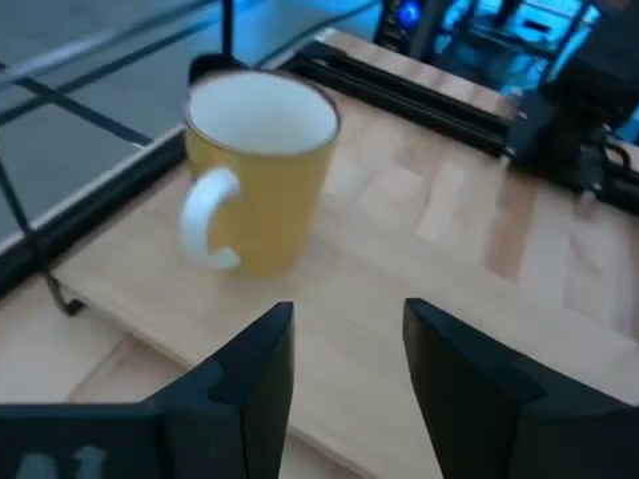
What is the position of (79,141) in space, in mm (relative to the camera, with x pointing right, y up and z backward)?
(-918, 374, -1615)

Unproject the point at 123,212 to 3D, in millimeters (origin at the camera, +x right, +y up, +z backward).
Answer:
(-174, 24, -376)

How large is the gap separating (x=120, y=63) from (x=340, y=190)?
1.95 m

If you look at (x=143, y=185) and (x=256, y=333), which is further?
(x=143, y=185)

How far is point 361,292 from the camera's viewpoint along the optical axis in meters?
0.33

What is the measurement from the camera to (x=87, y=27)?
2.19 m

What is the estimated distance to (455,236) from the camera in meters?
0.46

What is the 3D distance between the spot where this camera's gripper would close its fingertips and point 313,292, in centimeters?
21.2

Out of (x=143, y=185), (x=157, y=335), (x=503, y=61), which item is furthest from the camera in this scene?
(x=503, y=61)

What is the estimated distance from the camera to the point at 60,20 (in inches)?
85.91

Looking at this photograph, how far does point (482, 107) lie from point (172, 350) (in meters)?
0.56

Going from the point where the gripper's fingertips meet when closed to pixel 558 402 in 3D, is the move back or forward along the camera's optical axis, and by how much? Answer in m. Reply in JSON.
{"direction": "back", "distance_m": 0.052}

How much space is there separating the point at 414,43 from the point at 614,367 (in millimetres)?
2103

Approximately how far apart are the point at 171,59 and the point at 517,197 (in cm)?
207.6

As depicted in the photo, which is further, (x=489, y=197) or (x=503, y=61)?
(x=503, y=61)

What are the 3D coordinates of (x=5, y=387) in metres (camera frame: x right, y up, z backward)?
(-0.206, -0.098, -0.274)

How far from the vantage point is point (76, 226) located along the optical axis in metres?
0.35

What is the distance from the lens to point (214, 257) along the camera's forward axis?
0.28 m

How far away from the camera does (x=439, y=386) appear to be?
0.273 ft

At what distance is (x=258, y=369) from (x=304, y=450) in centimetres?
24.9

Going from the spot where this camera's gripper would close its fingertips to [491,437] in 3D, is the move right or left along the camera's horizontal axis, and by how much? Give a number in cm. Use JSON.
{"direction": "right", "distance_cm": 1.9}

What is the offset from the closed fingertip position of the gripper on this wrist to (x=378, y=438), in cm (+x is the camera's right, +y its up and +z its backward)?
(2.8, -9.9, -14.8)

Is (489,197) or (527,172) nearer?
(489,197)

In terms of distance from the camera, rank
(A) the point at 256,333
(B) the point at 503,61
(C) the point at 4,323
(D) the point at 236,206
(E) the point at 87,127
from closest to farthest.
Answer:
1. (A) the point at 256,333
2. (D) the point at 236,206
3. (C) the point at 4,323
4. (E) the point at 87,127
5. (B) the point at 503,61

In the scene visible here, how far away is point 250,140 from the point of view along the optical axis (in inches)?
10.01

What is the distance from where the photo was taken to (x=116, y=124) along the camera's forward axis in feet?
5.64

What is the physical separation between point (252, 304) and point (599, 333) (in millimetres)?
275
